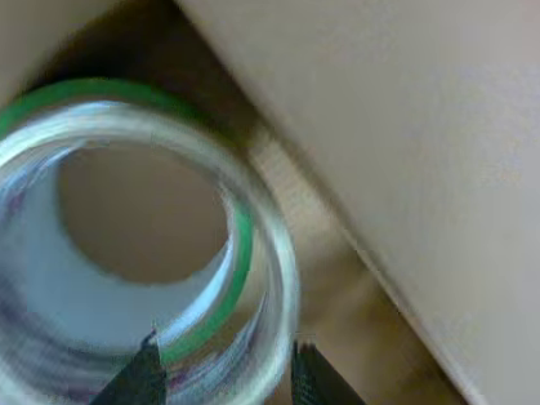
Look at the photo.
the whitish translucent tape roll at pixel (14, 330) distance to camera	115 millimetres
measured depth of the surface at (50, 381)	113 millimetres
lens-to-surface at (389, 27) distance	94 millimetres
